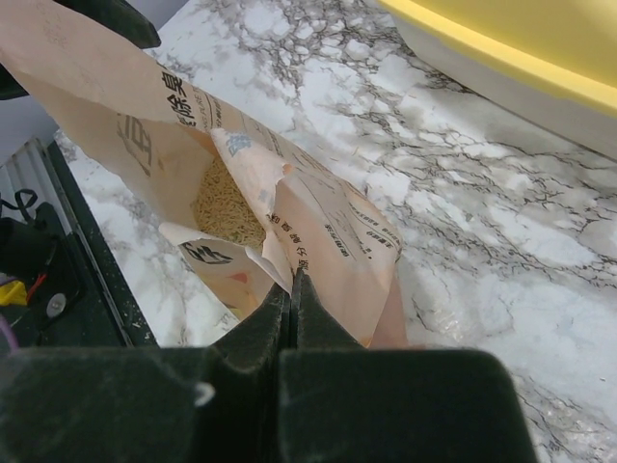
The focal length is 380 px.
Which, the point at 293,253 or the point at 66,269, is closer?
the point at 293,253

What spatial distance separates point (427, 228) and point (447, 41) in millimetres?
140

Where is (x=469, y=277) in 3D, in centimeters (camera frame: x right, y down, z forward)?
(11.7, 3.2, 27.8)

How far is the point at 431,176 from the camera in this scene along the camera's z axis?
325 mm

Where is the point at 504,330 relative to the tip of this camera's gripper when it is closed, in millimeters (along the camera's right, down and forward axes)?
(138, 46, 106)

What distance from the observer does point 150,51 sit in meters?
0.618

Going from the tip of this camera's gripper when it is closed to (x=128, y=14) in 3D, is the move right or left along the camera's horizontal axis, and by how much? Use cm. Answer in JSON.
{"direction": "left", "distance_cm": 11.0}

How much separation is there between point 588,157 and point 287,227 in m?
0.259

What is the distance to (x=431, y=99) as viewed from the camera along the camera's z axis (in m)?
0.358

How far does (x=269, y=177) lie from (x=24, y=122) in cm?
68.6

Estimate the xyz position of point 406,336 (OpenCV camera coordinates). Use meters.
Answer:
(0.070, 0.075, 0.278)

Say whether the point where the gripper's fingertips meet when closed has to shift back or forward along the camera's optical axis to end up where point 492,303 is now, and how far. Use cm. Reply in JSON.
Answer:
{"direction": "forward", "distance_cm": 11.6}

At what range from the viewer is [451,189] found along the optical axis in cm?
31.3

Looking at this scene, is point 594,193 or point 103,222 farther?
point 103,222

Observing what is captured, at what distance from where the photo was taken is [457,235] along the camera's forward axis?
295 millimetres

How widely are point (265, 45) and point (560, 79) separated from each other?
0.379 metres

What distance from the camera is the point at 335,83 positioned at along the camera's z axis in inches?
16.44

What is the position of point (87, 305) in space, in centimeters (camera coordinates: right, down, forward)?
(-25.5, 8.2, 42.7)

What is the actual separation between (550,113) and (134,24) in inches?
11.41

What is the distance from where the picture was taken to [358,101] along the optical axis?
394 millimetres

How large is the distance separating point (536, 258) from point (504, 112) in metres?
0.134

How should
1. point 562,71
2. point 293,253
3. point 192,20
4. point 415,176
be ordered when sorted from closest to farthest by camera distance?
point 293,253
point 562,71
point 415,176
point 192,20

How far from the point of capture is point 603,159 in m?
0.276

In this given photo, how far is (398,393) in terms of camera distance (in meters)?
0.032

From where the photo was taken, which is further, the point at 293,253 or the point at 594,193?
the point at 594,193

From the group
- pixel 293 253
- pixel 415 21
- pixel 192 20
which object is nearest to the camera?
pixel 293 253

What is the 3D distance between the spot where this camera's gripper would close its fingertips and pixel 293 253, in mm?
12
